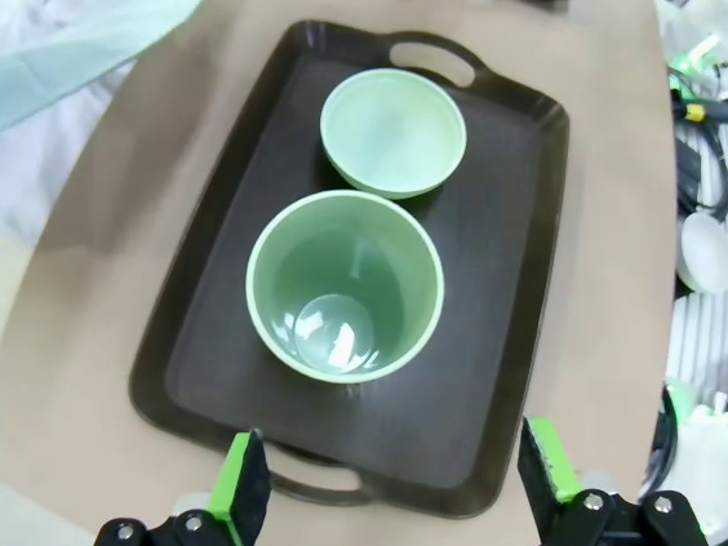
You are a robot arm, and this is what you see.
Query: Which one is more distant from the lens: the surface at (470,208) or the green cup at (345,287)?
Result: The surface at (470,208), it's more distant.
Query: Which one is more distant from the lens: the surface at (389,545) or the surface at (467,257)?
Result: The surface at (467,257), it's more distant.
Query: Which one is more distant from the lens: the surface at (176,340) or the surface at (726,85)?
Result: The surface at (726,85), it's more distant.
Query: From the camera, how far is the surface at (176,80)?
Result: I'd say 41.1 centimeters.
